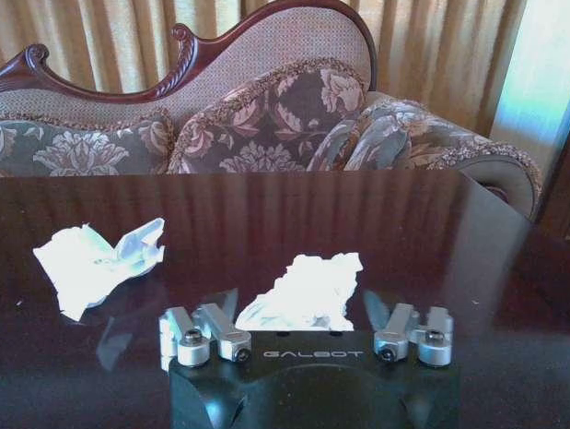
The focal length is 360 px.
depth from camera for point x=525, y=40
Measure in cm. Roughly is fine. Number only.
166
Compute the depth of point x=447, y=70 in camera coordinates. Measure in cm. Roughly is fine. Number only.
216
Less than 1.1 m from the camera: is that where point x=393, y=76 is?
No
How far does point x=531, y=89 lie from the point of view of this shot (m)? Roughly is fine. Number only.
1.62
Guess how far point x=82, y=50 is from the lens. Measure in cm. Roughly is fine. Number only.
187
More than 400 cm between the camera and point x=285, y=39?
No
